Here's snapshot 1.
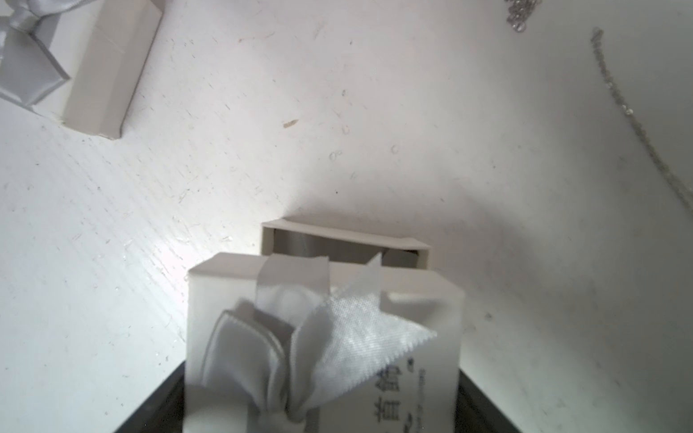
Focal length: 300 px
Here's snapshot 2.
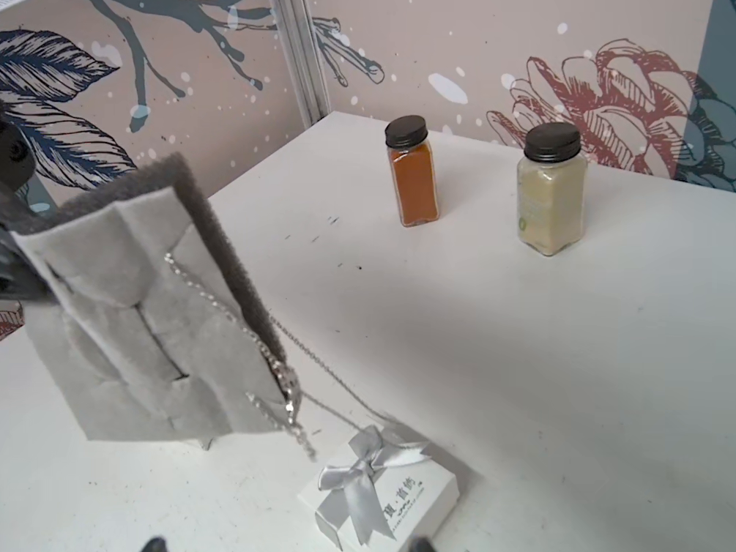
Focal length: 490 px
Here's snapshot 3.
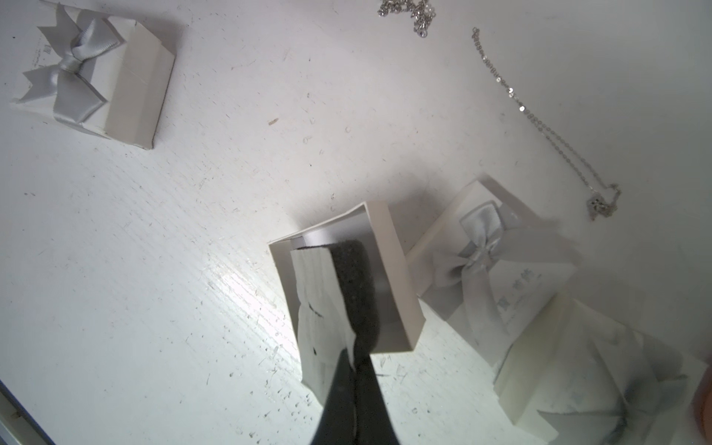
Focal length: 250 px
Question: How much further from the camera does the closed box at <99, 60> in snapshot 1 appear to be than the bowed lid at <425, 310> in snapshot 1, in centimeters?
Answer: The camera's distance to the closed box at <99, 60> in snapshot 1 is greater than its distance to the bowed lid at <425, 310> in snapshot 1 by 4.4cm.

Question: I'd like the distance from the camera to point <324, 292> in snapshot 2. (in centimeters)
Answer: Point <324, 292> in snapshot 2 has a depth from the camera of 52.9cm.

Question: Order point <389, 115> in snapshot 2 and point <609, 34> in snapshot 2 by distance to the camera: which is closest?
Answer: Point <389, 115> in snapshot 2 and point <609, 34> in snapshot 2 differ in depth, and the closer of them is point <609, 34> in snapshot 2.

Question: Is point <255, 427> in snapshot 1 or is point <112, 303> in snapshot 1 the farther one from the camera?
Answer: Comparing how far point <255, 427> in snapshot 1 and point <112, 303> in snapshot 1 are from the camera, the farther is point <112, 303> in snapshot 1.

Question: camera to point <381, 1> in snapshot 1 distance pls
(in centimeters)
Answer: Along the camera's viewing axis, point <381, 1> in snapshot 1 is 15.7cm out.

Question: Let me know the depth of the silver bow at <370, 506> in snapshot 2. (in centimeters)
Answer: Relative to the camera, the silver bow at <370, 506> in snapshot 2 sits at a depth of 31.4cm.

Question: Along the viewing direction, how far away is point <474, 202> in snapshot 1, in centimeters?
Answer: The estimated depth of point <474, 202> in snapshot 1 from the camera is 16.1cm.

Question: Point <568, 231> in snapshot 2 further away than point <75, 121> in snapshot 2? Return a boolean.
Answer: false

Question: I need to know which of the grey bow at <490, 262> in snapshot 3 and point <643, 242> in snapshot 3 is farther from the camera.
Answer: As for the grey bow at <490, 262> in snapshot 3 and point <643, 242> in snapshot 3, the farther away is point <643, 242> in snapshot 3.

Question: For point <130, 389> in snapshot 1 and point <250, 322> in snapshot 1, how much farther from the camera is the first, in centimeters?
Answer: Taking point <250, 322> in snapshot 1 as the reference, point <130, 389> in snapshot 1 is farther away by 7.9cm.

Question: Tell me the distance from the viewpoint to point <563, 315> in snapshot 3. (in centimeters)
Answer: From where the picture was taken, point <563, 315> in snapshot 3 is about 13.5cm away.

